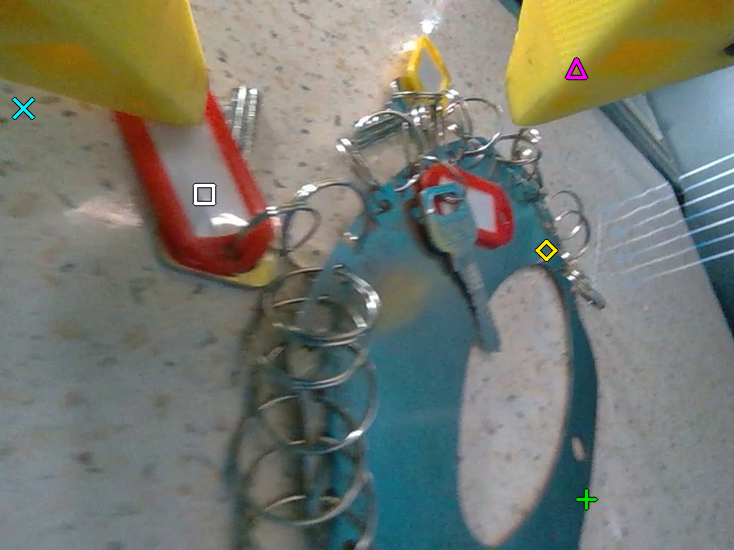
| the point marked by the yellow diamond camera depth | 19.3 cm. |
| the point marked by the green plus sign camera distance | 14.5 cm. |
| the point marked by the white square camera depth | 8.9 cm. |
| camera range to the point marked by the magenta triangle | 6.8 cm. |
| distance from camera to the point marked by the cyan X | 7.4 cm. |
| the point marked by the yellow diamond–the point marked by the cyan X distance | 18.1 cm. |
